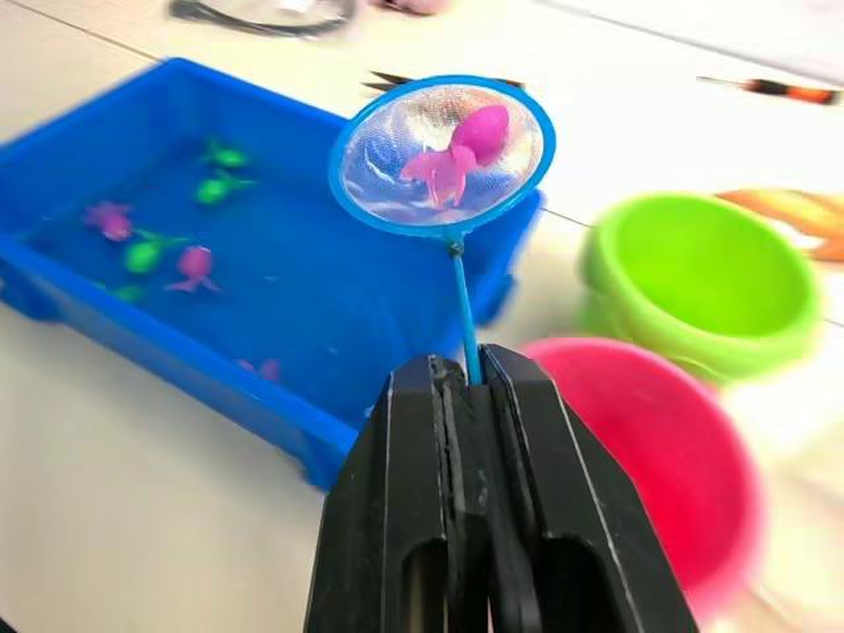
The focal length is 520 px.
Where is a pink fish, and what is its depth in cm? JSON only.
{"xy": [479, 139], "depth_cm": 17.6}
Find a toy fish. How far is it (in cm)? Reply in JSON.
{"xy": [107, 216], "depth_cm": 33.9}
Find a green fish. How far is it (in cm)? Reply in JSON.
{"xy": [141, 256], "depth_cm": 32.7}
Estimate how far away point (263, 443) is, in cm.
27.7
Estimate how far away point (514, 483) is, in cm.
6.2
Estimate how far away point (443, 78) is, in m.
0.184
